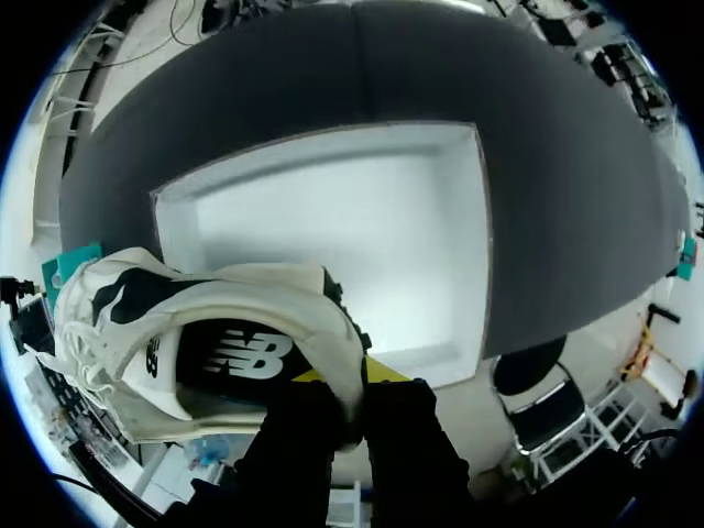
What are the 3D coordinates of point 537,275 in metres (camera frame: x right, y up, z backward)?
(0.317, -0.010, -0.308)

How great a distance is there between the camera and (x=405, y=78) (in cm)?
24.5

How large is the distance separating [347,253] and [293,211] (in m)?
0.093

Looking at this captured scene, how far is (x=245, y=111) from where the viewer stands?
0.262 metres

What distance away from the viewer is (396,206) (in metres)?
0.295

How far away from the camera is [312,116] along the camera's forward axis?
26.6 centimetres

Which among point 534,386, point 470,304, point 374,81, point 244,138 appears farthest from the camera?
point 534,386

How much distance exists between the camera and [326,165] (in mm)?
284

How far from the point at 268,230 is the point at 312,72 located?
250 millimetres

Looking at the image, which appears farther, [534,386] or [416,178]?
[534,386]

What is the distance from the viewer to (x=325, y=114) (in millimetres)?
265

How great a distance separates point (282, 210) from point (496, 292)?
1.132 ft

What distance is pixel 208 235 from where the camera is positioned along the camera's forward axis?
310 mm

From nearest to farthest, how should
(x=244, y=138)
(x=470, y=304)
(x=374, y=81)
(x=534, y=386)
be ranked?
(x=374, y=81), (x=244, y=138), (x=470, y=304), (x=534, y=386)

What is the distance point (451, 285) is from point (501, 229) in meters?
0.117

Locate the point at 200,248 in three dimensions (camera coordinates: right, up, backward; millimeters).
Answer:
(-244, 35, -314)

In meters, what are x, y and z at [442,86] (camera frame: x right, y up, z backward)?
(0.133, 0.271, -0.245)

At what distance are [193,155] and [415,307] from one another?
0.425 m

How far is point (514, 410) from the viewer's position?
55.6cm

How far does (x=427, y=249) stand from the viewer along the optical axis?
1.006 feet

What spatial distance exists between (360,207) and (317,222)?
60 mm

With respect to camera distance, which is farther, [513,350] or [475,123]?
[513,350]

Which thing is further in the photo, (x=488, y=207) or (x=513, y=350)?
(x=513, y=350)
